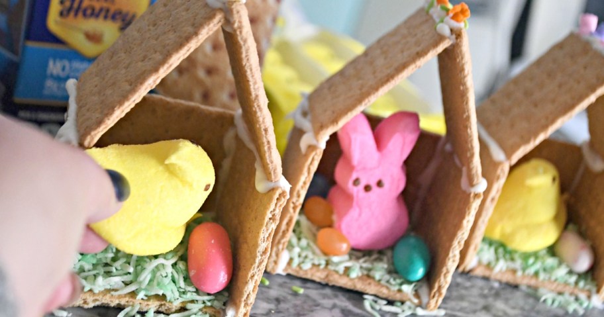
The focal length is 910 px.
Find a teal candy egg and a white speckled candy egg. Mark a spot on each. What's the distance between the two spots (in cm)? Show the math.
Teal candy egg: pixel (411, 257), depth: about 36.7 cm
White speckled candy egg: pixel (574, 251), depth: about 39.2 cm
Offset across the image: about 7.3 cm
Depth offset = 39.2 - 36.7 = 2.5 cm
Total distance = sqrt(offset across the image^2 + depth offset^2) = sqrt(7.3^2 + 2.5^2) = 7.7 cm
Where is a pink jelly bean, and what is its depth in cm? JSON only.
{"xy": [210, 257], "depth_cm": 33.0}
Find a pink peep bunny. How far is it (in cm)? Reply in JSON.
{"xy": [373, 181], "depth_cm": 36.5}
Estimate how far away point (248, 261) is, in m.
0.327
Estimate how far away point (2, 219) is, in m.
0.242
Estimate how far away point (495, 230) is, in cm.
39.2
